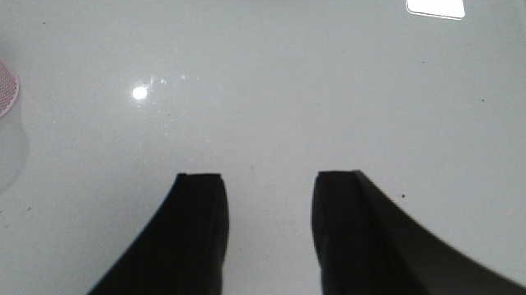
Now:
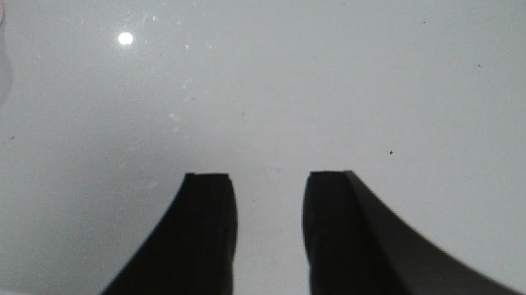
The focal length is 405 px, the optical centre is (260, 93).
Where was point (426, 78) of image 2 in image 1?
[441, 112]
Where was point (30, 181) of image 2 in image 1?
[48, 252]
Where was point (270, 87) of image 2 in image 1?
[280, 135]
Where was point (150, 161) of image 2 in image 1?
hidden
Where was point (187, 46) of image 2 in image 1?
[196, 101]
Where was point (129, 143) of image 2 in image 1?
[144, 205]
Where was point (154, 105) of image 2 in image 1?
[166, 163]
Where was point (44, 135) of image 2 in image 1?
[61, 203]
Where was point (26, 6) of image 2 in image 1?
[41, 77]
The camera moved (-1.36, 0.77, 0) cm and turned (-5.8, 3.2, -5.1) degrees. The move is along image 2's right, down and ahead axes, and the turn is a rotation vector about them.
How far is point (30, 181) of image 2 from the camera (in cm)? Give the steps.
Match in image 1: (48, 252)
Lens distortion: small
With the camera's turn undone = (48, 252) rotated by (5.8, -3.2, 5.1) degrees = (14, 190)
Disparity in x = 14 - 30 = -16 px
Pixels from centre = 14 - 260 = -246 px
Depth = (focal length * move right - pixels from centre * move ahead) / disparity = (405 * (-1.36) - (-246) * 0) / (-16) = (-550.8 - 0) / (-16) = -550.8 / (-16) = 34.4 cm
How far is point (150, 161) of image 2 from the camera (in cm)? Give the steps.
Match in image 1: hidden, so can't triangulate
Estimated depth ~ 36.0 cm
